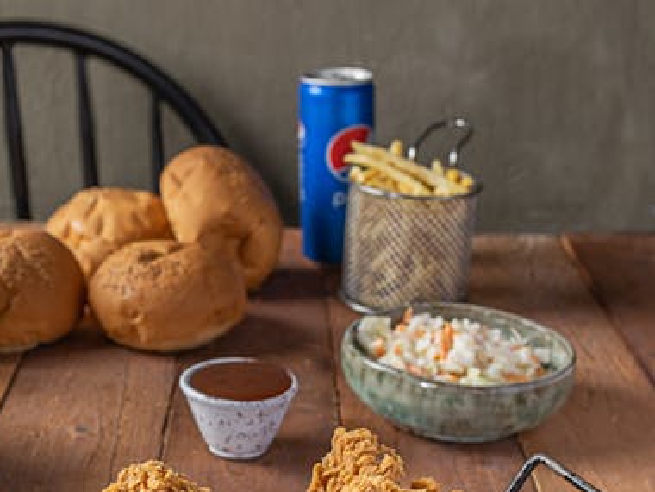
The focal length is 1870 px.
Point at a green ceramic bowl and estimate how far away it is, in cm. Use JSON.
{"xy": [452, 397], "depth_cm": 106.9}
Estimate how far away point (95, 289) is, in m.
1.20
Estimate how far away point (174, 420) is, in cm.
111.8
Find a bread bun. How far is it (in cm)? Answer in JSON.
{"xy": [6, 289], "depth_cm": 117.7}
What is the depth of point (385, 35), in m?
1.66
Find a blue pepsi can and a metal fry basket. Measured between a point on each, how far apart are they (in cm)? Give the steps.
Blue pepsi can: pixel (328, 151), depth ≈ 131.4 cm
Metal fry basket: pixel (407, 240), depth ≈ 123.8 cm
Gap in the image plane ≈ 8.7 cm
Depth gap = 131.4 - 123.8 = 7.6 cm
Distance = sqrt(gap in the image plane^2 + depth gap^2) = sqrt(8.7^2 + 7.6^2) = 11.6 cm
